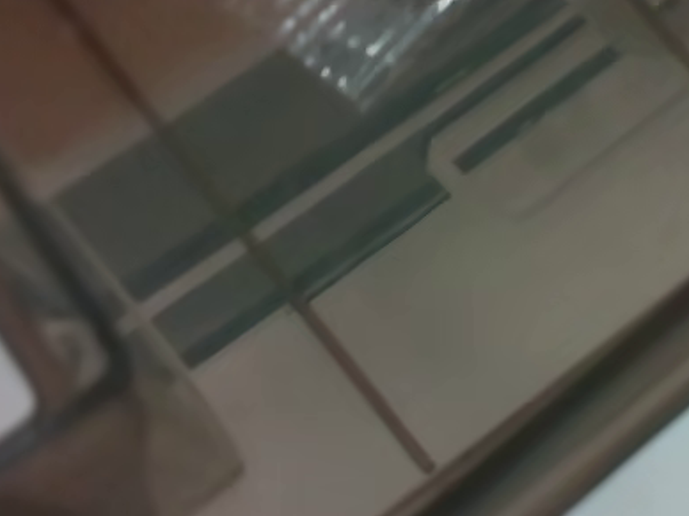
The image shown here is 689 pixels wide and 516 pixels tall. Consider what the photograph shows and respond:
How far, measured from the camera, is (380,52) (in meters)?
0.104

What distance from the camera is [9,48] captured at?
6.30 inches

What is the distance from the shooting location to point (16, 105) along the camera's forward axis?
159mm

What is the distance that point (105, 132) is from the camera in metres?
0.159

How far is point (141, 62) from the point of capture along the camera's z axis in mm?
160

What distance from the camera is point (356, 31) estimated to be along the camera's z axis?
102 millimetres

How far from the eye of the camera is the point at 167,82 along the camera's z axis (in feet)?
0.524
